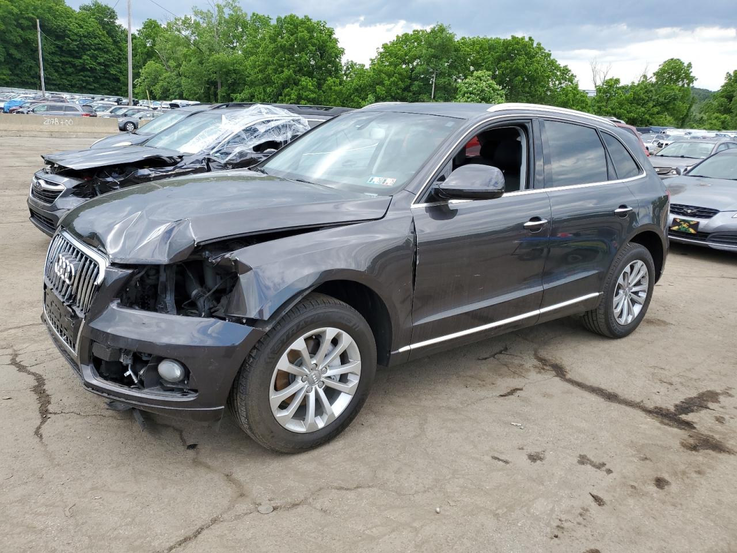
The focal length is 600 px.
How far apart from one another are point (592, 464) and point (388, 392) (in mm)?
1305

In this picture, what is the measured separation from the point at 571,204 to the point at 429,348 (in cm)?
154

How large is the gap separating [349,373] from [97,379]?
4.02ft

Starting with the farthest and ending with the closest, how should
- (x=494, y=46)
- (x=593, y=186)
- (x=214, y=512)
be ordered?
1. (x=494, y=46)
2. (x=593, y=186)
3. (x=214, y=512)

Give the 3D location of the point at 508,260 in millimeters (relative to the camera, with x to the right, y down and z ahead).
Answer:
(889, -104, 3814)

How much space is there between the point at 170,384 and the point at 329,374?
0.79m

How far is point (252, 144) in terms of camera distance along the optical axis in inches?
329

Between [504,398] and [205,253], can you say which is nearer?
[205,253]

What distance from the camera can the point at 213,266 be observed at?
284 centimetres

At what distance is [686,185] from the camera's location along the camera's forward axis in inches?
366

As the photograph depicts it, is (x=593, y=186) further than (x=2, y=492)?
Yes

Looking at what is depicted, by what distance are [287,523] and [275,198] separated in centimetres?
160

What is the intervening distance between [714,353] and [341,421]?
342 centimetres

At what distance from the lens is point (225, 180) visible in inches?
143

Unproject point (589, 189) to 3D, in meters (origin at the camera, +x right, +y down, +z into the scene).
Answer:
(1.63, -0.64, 4.41)

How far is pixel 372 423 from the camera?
3.49 m

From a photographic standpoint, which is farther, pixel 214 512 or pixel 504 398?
pixel 504 398

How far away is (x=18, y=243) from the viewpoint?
7.21m

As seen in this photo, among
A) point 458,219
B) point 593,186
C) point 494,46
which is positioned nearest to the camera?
point 458,219

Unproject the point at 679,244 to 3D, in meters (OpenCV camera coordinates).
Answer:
(4.93, -0.51, 9.48)

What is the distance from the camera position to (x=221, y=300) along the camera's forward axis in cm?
280

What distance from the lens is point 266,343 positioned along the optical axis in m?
2.78

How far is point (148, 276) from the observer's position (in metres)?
2.84
